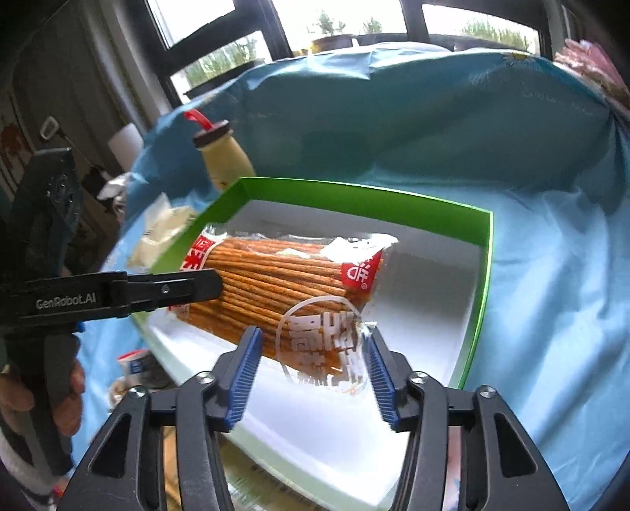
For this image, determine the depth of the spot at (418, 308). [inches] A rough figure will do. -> It's roughly 7 in from the lens.
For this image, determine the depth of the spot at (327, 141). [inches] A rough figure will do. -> It's roughly 14 in from the lens.
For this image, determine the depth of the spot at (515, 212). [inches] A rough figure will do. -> It's roughly 8 in from the lens.
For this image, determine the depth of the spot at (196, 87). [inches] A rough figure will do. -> It's roughly 36 in from the lens.
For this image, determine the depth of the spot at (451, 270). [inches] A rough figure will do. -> It's roughly 8 in from the lens.
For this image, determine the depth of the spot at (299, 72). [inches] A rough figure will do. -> It's roughly 12 in from the lens.
